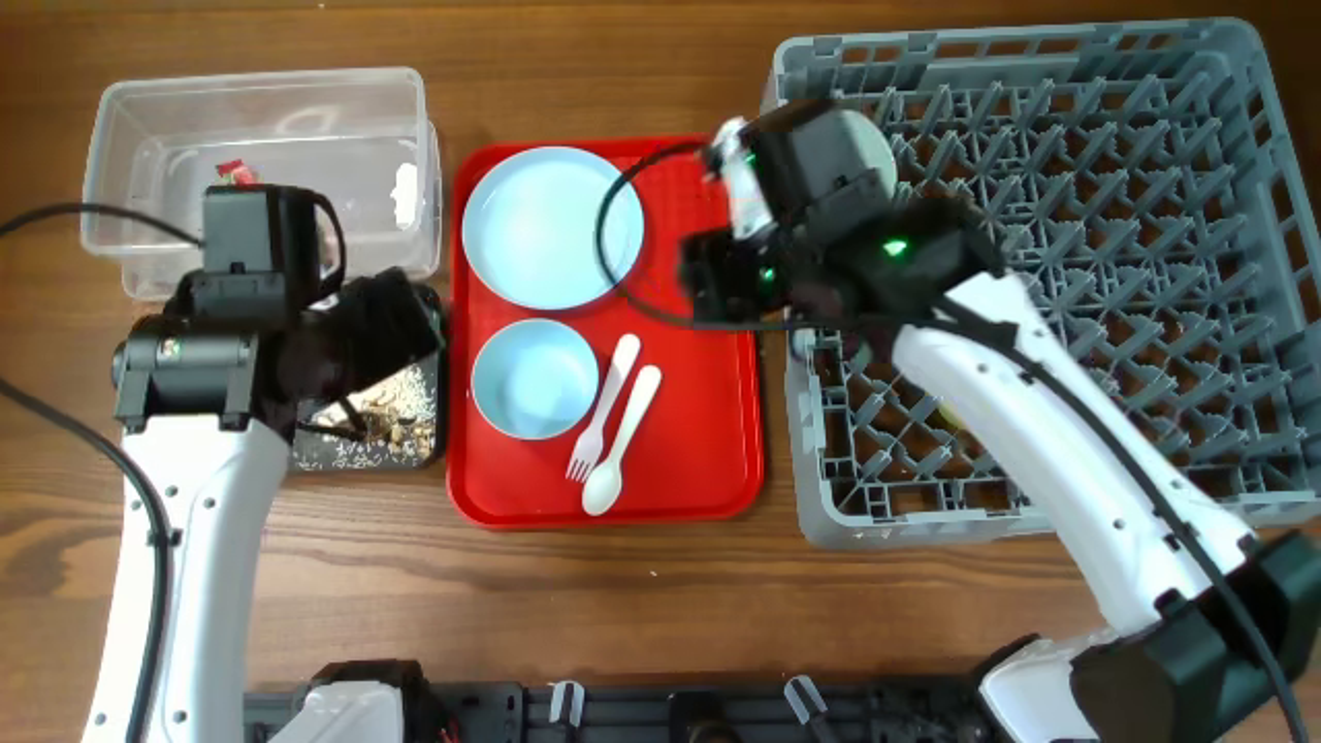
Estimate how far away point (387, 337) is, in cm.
63.6
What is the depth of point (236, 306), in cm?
51.2
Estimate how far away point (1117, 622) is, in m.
0.44
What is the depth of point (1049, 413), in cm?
44.3
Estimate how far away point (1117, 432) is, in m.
0.44
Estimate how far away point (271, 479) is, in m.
0.47
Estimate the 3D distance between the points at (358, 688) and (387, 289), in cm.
28.2
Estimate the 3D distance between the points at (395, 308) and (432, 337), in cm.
3.3
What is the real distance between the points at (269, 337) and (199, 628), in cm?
14.0
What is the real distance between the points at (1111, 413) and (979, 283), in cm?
8.8
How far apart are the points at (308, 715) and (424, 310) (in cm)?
27.8
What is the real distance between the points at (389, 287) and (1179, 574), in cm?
50.7
